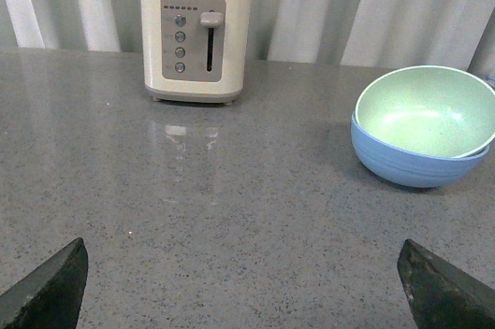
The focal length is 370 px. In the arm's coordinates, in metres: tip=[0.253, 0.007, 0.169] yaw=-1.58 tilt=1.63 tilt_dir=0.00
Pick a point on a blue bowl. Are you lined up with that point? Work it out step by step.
Blue bowl: at (403, 167)
Where the gripper would land if lowered vertically: below the image
Error right in the image: about 0.185 m
Error up in the image: about 0.239 m
Image right, in the arm's axes = (cos(yaw), sin(yaw)) = (cos(-1.58), sin(-1.58)) = (-0.009, -1.000)
Image up, in the arm's axes = (-sin(yaw), cos(yaw)) = (1.000, -0.009)
Move = error right * image right + error up * image up = 0.185 * (-0.009, -1.000) + 0.239 * (1.000, -0.009) = (0.237, -0.187) m
Target = tip + move = (0.253, 0.007) + (0.237, -0.187) = (0.490, -0.180) m
Distance to move = sqrt(0.237^2 + (-0.187)^2) = 0.302 m
Lined up (within 0.02 m)? 0.302 >= 0.02, so no
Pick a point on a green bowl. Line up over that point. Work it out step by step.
Green bowl: at (436, 111)
Where the gripper would land if lowered vertically: below the image
Error right in the image: about 0.258 m
Error up in the image: about 0.328 m
Image right, in the arm's axes = (cos(yaw), sin(yaw)) = (cos(-1.58), sin(-1.58)) = (-0.009, -1.000)
Image up, in the arm's axes = (-sin(yaw), cos(yaw)) = (1.000, -0.009)
Move = error right * image right + error up * image up = 0.258 * (-0.009, -1.000) + 0.328 * (1.000, -0.009) = (0.326, -0.261) m
Target = tip + move = (0.253, 0.007) + (0.326, -0.261) = (0.579, -0.254) m
Distance to move = sqrt(0.326^2 + (-0.261)^2) = 0.418 m
Lined up before the move (within 0.02 m)? 0.418 >= 0.02, so no
